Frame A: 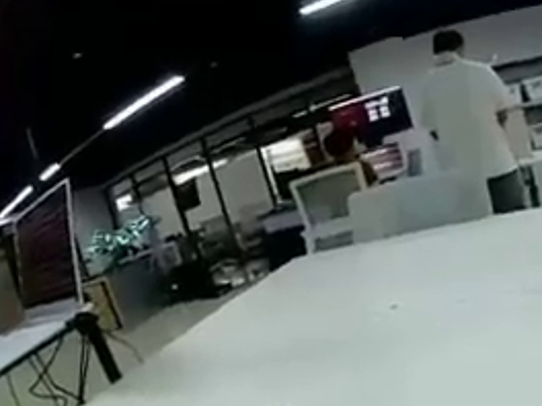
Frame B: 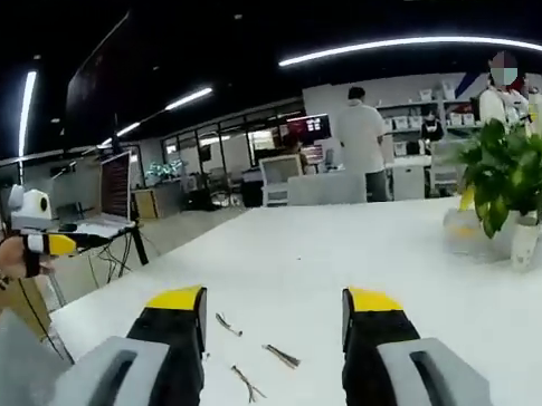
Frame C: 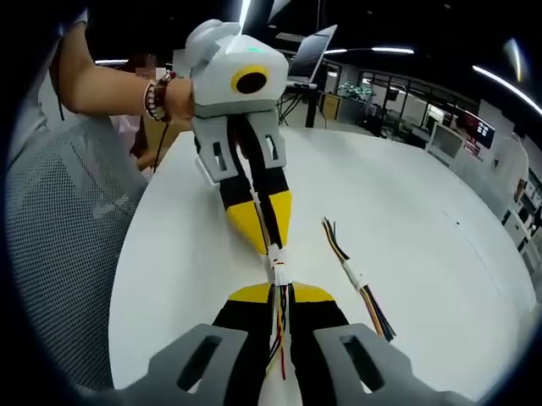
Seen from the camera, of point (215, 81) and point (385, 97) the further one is point (385, 97).
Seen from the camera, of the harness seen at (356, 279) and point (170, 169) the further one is point (170, 169).
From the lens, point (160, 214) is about 0.20 m away.
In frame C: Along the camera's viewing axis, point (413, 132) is 3.04 m out.
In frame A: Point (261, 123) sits 5.65 m from the camera.
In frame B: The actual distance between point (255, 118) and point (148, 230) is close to 3.43 m.
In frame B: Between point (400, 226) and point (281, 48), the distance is 3.60 m.
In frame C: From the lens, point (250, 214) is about 0.14 m away.
